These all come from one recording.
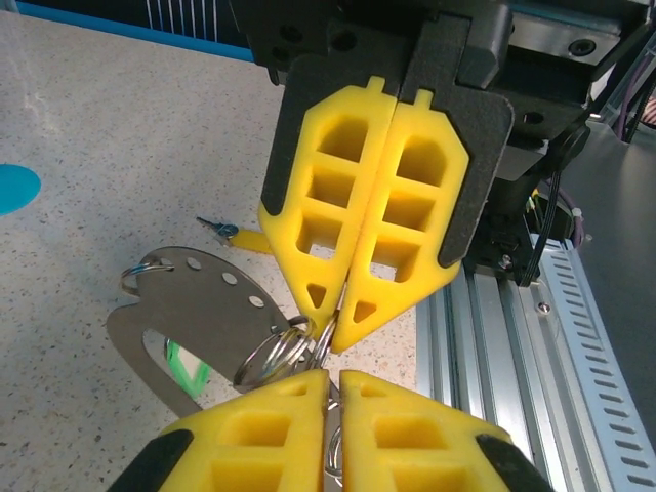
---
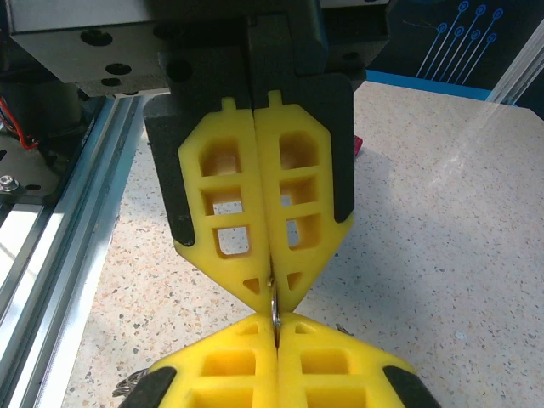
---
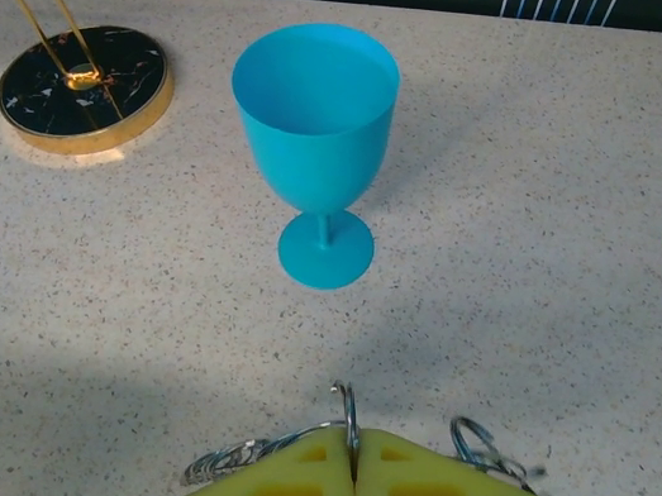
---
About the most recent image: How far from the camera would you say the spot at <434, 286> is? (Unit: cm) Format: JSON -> {"result_cm": 37.4}
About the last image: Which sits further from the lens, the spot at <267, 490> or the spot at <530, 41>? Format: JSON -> {"result": "spot at <530, 41>"}
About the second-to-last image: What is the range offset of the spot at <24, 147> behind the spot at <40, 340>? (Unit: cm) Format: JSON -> {"result_cm": 9.2}
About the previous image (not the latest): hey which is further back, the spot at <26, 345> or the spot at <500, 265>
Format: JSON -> {"result": "spot at <500, 265>"}
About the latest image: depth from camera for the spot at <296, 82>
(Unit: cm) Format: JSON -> {"result_cm": 28.4}
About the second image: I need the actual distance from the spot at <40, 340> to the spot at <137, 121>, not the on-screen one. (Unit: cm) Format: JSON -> {"result_cm": 25.3}
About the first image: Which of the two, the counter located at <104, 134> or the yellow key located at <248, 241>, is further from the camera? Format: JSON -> {"result": "counter"}
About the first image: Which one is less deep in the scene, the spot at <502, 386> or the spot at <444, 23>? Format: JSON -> {"result": "spot at <444, 23>"}
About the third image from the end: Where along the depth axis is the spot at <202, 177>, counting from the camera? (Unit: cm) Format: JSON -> {"result_cm": 40.3}
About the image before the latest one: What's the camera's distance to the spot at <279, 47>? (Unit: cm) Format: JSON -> {"result_cm": 8.1}
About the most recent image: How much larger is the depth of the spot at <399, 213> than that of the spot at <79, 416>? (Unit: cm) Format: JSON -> {"result_cm": 8.1}
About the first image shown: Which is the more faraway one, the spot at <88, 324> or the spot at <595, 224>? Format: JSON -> {"result": "spot at <595, 224>"}
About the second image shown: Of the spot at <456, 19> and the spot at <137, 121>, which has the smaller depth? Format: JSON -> {"result": "spot at <137, 121>"}
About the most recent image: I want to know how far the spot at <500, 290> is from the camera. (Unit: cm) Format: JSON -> {"result_cm": 37.0}
